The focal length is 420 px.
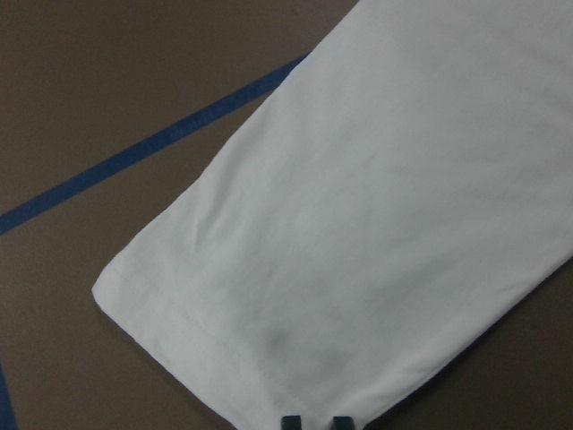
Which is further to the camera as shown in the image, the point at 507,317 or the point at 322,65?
the point at 322,65

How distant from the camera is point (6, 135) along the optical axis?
22.0 centimetres

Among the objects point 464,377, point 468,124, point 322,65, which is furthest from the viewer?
point 322,65

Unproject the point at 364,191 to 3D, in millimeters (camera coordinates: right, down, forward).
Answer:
(34, -12, 184)

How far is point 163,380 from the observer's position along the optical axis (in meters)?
0.175

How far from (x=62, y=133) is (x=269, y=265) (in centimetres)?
13.3

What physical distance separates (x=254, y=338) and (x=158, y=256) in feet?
0.189

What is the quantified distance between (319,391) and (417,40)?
0.568 feet

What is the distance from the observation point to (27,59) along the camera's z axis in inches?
9.29

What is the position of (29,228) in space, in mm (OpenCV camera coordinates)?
(-125, 6, 202)

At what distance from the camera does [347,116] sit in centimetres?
20.0

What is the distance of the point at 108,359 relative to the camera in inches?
7.06

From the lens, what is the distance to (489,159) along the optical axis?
0.597ft

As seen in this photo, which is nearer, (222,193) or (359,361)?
(359,361)

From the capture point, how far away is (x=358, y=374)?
6.44 inches

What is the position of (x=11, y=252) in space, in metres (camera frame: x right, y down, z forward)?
(-0.132, 0.017, 0.199)

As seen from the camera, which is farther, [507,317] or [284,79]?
[284,79]

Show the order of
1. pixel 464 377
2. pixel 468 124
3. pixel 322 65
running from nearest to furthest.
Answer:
pixel 464 377, pixel 468 124, pixel 322 65

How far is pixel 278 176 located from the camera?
192mm

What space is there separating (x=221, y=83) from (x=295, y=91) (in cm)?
4.0

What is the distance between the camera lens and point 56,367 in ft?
0.590

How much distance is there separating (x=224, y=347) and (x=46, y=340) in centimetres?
8.2

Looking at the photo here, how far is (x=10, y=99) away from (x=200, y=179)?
125 mm
